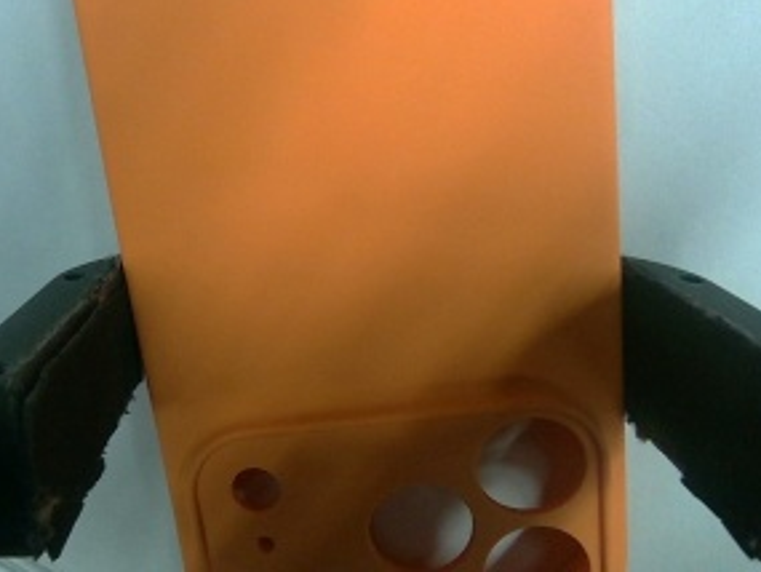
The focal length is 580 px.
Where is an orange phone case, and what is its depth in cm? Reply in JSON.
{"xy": [353, 97], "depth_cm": 7.4}
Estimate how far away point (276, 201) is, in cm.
7.7
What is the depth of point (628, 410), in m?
0.08
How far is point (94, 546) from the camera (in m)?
0.11
